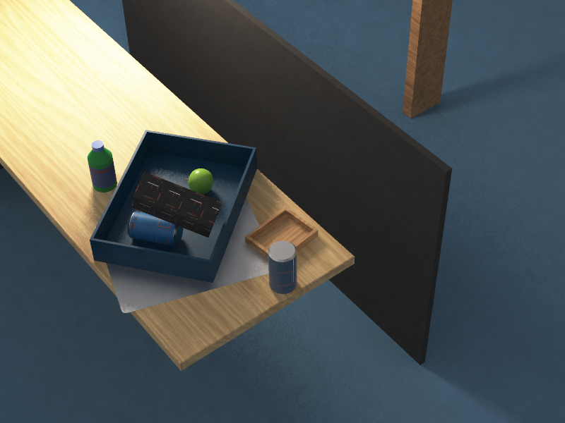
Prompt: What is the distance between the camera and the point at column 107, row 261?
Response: 2.56 m

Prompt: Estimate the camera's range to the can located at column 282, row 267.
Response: 2.42 m

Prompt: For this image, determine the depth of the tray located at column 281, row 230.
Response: 2.63 m

